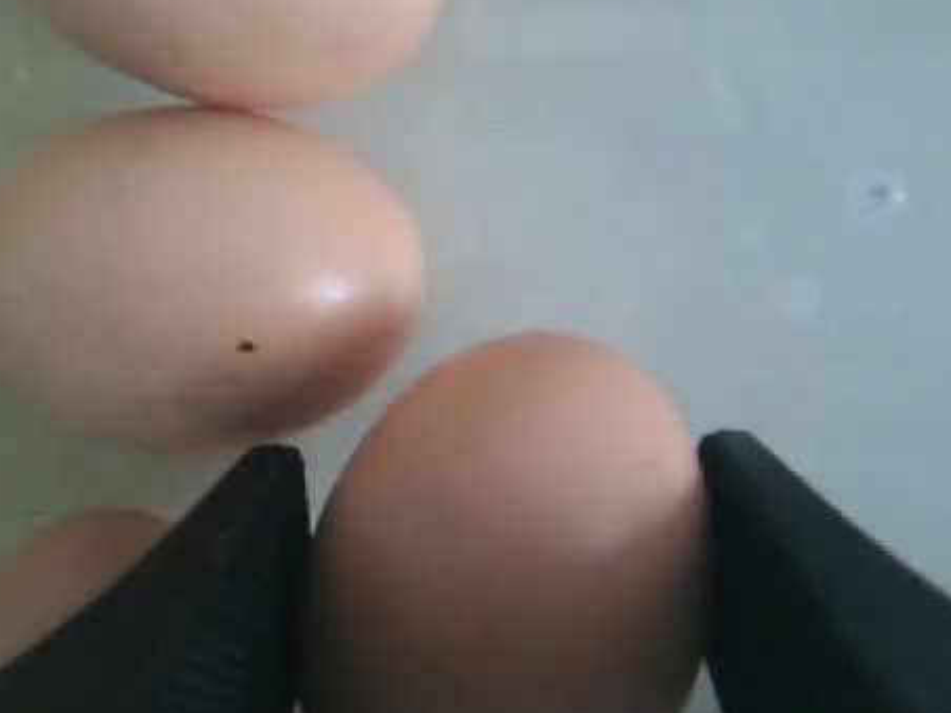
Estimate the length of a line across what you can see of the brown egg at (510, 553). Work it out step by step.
Physical size ≈ 3.9 cm
Endpoints: (314, 547), (706, 560)
Apparent size = √((706 - 314)² + (560 - 547)²) = 392 px
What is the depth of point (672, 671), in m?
0.097
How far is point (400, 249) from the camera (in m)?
0.125
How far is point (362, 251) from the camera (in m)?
0.118
